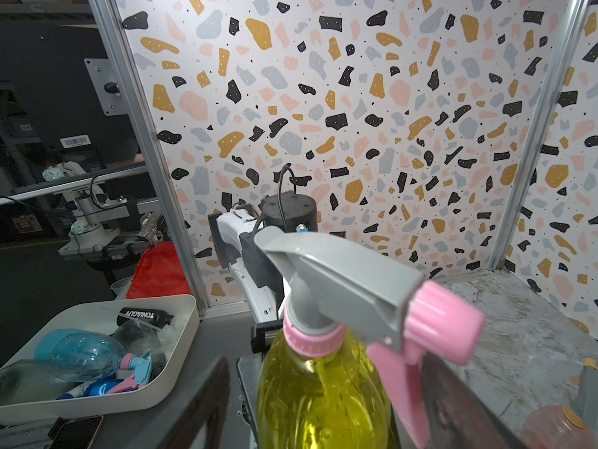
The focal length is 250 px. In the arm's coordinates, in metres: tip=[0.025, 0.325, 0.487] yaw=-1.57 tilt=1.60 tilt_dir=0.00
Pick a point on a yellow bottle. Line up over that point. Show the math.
Yellow bottle: at (324, 404)
Where the gripper would land: (331, 447)
Gap right in the image ≈ -0.004 m
Gap up in the image ≈ 0.012 m
Image right, in the arm's axes = (cos(yaw), sin(yaw)) = (cos(-1.57), sin(-1.57)) = (0.001, -1.000)
Image up, in the arm's axes = (-sin(yaw), cos(yaw)) = (1.000, 0.001)
Move = gap right × image right + gap up × image up = -0.004 × (0.001, -1.000) + 0.012 × (1.000, 0.001) = (0.012, 0.004) m
Goal = tip + move = (0.025, 0.325) + (0.012, 0.004) = (0.037, 0.329) m
Length of the move = √(0.012² + 0.004²) = 0.013 m
Already lined up (within 0.02 m)? 0.013 < 0.02, so yes
